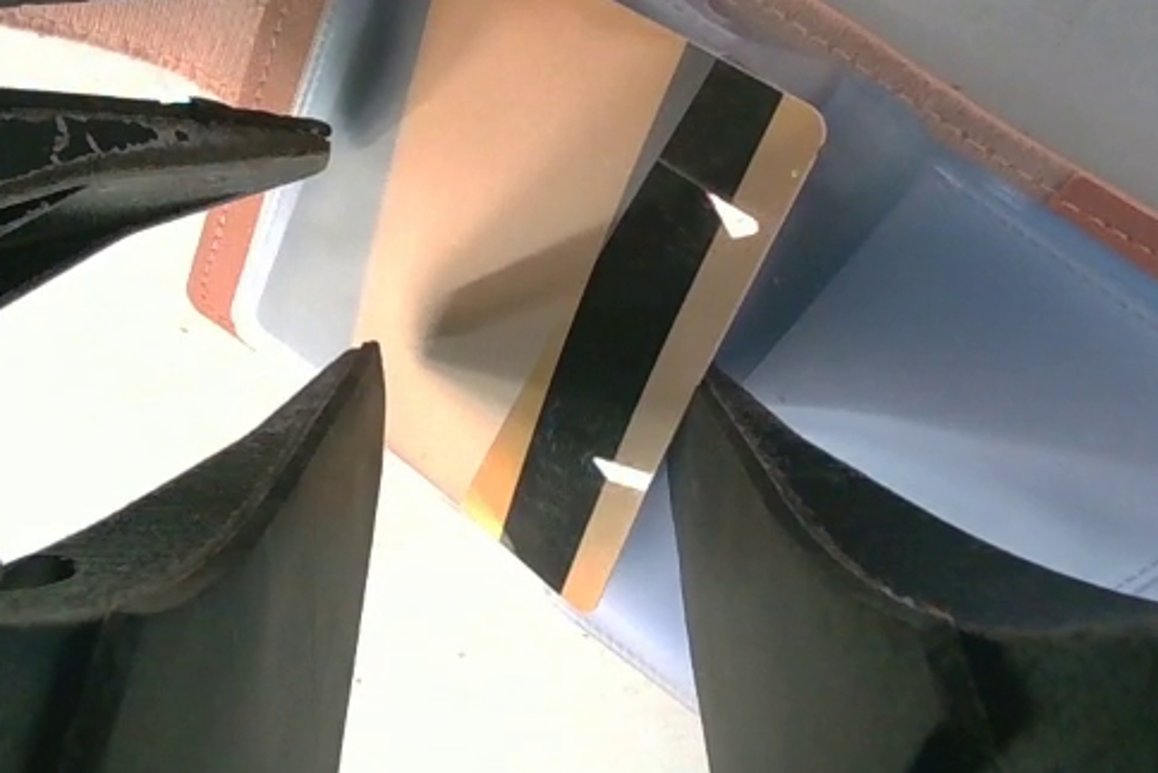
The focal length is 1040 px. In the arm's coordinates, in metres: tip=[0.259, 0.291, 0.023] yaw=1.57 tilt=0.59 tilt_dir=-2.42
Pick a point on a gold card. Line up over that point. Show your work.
Gold card: at (596, 159)
Going straight down, the gripper lands at: (521, 370)
Gap right in the picture ≈ 0.010 m
Gap up in the picture ≈ 0.034 m
Picture right, in the arm's axes = (cos(yaw), sin(yaw)) = (cos(1.57), sin(1.57)) = (0.001, 1.000)
Picture up, in the arm's axes = (-sin(yaw), cos(yaw)) = (-1.000, 0.001)
Move = gap right × picture right + gap up × picture up = 0.010 × (0.001, 1.000) + 0.034 × (-1.000, 0.001) = (-0.034, 0.010) m
Goal = tip + move = (0.259, 0.291) + (-0.034, 0.010) = (0.225, 0.301) m
Length of the move = √((-0.034)² + 0.010²) = 0.035 m
Lined up before moving (within 0.02 m)? 0.035 ≥ 0.02, so no
